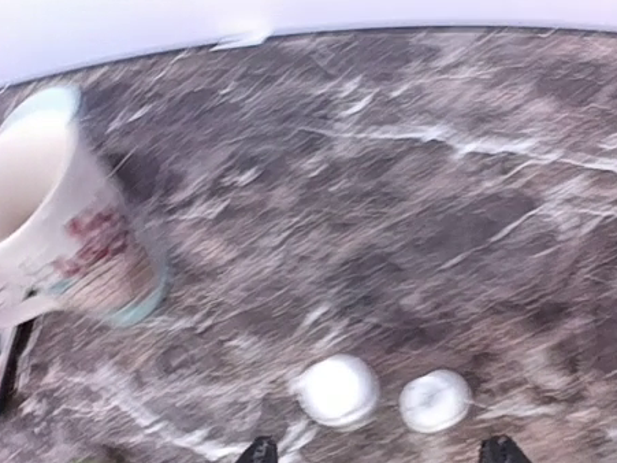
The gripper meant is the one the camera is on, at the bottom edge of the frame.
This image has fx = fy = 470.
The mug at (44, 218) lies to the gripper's left.
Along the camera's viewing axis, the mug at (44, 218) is 190mm out.
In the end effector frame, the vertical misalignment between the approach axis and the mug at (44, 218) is 6mm up.
